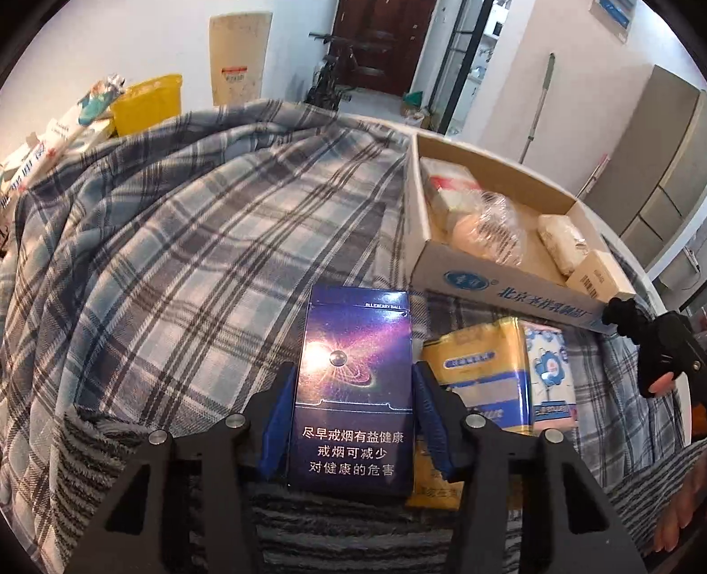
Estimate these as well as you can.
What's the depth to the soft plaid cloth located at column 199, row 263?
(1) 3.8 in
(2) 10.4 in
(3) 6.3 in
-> 3
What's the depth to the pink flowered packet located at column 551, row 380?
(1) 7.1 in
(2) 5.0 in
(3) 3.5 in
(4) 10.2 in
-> 2
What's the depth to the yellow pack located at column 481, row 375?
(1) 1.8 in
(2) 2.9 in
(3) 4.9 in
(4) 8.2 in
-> 3
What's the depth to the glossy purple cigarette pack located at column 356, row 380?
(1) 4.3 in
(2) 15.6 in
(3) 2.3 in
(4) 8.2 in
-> 1
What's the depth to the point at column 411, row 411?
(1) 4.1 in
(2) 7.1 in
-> 1
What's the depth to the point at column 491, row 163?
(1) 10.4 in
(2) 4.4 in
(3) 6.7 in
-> 1
